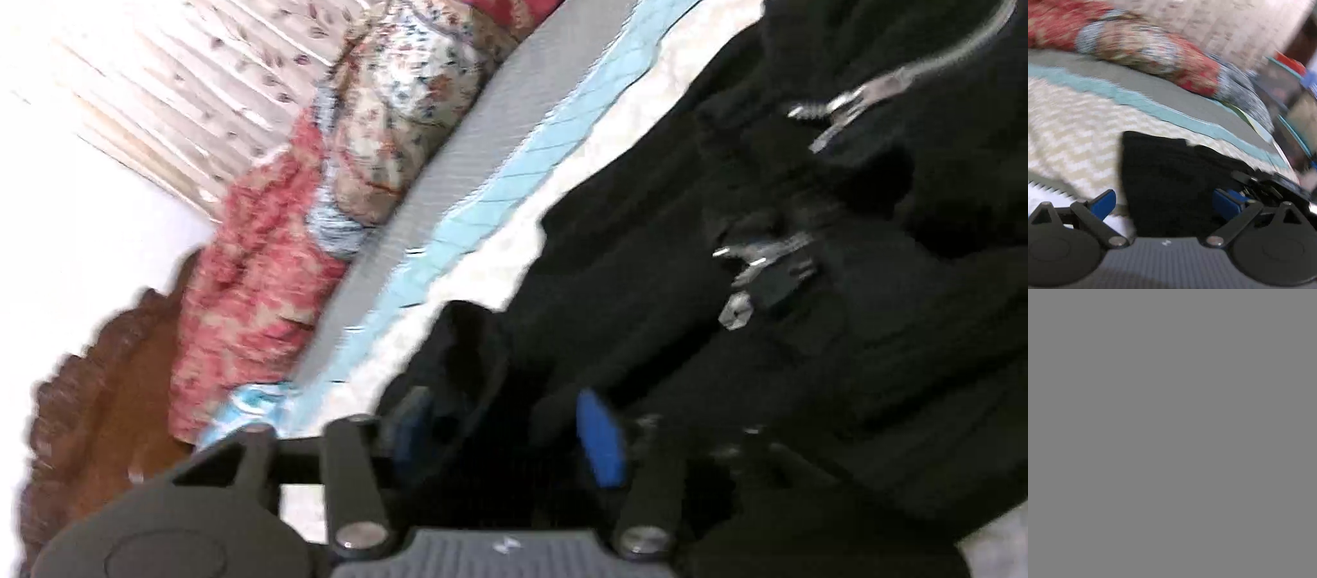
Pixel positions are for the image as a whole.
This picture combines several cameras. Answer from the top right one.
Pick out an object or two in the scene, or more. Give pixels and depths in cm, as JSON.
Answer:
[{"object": "black pants", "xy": [1173, 173], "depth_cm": 26.4}, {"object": "floral quilt roll", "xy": [1144, 49], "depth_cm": 55.7}, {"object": "chevron-patterned bedspread", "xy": [1057, 124], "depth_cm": 23.6}]

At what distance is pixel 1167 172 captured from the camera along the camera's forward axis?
0.262 metres

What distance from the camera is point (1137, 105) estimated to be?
16.80 inches

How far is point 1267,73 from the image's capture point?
1.238 metres

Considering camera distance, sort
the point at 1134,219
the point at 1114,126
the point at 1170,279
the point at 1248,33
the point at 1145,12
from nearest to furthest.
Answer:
the point at 1170,279 → the point at 1134,219 → the point at 1114,126 → the point at 1145,12 → the point at 1248,33

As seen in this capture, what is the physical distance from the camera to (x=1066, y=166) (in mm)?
197

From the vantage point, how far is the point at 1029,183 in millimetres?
146

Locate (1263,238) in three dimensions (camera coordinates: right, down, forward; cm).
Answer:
(4.0, 4.0, 5.4)

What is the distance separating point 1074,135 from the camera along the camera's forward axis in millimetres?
240

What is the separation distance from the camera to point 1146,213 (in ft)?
0.630

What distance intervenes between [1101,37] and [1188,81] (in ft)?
1.355

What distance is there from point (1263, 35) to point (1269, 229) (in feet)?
5.708

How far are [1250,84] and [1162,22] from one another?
0.811m

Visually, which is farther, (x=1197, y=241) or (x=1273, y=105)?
(x=1273, y=105)

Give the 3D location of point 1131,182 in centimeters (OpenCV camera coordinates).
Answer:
(-5.8, 5.3, 22.4)

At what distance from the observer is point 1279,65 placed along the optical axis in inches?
43.45

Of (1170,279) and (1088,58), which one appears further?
(1088,58)

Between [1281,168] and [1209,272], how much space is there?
0.780m
